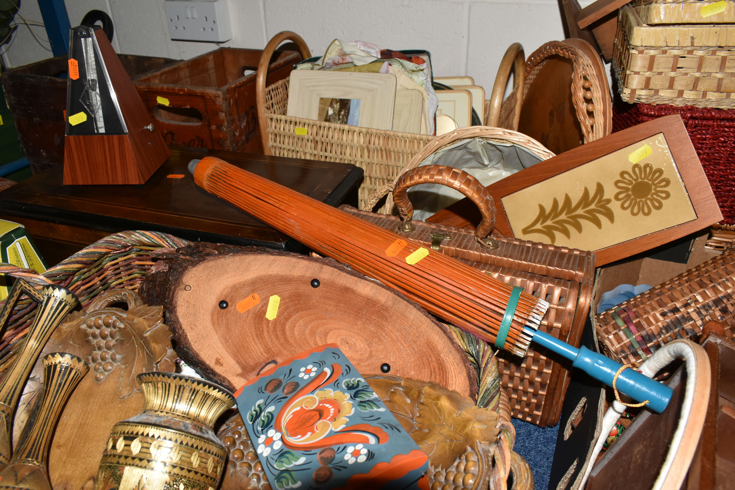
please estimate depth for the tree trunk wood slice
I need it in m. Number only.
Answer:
0.631
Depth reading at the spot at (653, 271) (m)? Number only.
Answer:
0.929
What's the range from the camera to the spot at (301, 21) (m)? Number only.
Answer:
1.286
